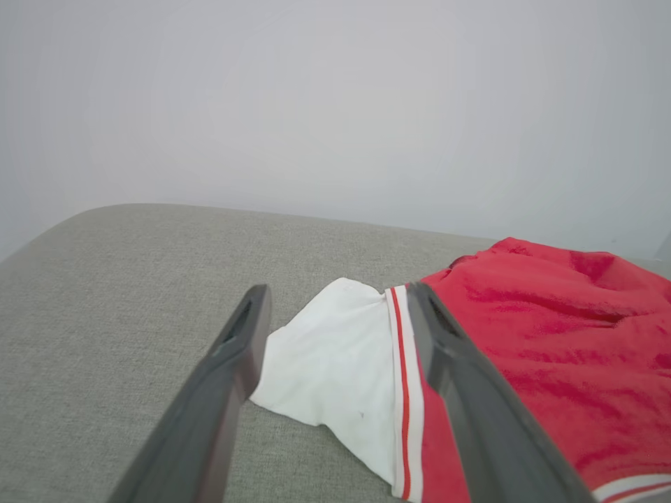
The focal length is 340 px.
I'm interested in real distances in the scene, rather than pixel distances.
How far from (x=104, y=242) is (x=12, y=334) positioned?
0.448 feet

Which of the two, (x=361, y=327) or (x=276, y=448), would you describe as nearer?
(x=276, y=448)

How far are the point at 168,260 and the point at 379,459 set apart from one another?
0.271 metres

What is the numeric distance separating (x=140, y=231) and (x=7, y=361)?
19.1 cm

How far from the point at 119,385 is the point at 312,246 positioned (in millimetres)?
221

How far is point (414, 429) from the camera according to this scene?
0.211 metres

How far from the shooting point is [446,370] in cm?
7.8

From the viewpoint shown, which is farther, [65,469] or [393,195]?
[393,195]

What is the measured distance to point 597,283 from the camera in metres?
0.353

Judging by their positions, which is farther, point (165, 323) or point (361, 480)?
point (165, 323)

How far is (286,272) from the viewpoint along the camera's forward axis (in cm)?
34.1

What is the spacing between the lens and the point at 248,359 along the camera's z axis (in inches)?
3.15

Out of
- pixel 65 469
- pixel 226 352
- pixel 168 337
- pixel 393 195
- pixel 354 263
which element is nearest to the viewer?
pixel 226 352

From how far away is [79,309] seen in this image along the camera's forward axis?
0.286 m

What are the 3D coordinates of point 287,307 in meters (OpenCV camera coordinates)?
(-0.042, 0.048, 0.298)

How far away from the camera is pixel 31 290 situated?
30.6 centimetres

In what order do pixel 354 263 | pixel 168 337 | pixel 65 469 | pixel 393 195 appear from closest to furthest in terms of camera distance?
pixel 65 469, pixel 168 337, pixel 354 263, pixel 393 195

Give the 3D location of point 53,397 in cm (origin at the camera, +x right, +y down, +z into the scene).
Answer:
(-18.2, 9.4, 21.9)

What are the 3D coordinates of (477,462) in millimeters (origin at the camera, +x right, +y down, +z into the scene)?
(26, 39, 63)

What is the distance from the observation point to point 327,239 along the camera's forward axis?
1.346ft

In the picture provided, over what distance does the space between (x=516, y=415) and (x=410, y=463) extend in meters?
0.162

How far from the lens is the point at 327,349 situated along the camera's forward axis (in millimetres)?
260

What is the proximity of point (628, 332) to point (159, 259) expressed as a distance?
1.423 ft
